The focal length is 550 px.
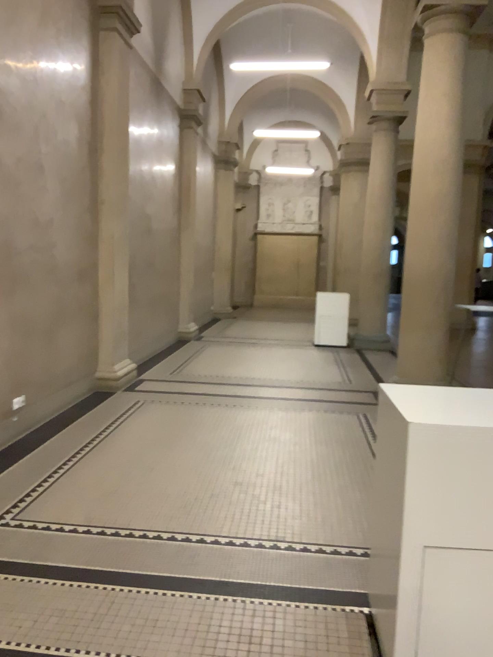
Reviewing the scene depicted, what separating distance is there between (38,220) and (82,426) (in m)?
1.80

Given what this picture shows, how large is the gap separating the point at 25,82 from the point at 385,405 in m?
3.90

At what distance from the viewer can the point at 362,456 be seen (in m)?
4.27

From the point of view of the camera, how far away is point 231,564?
2705 millimetres

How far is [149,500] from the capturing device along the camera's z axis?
3396 mm

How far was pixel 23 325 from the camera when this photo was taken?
4547 millimetres

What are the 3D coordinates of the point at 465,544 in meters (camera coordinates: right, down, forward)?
(0.73, 0.73, 1.84)

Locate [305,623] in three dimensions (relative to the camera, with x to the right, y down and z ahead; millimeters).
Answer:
(241, 1237, 2285)

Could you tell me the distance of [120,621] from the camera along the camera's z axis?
2260 millimetres

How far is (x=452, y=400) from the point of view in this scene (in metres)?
2.06

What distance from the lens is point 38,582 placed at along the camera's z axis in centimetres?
251

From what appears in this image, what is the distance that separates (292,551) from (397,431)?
1.24m

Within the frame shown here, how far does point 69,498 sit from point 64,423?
1522 mm

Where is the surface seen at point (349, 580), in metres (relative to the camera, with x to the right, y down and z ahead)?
(0.48, 1.19, 2.59)

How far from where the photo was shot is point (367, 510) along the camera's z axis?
306cm

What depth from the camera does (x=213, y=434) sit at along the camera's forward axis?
475 centimetres

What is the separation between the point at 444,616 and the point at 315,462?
2.29m

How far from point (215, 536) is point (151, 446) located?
4.98 feet
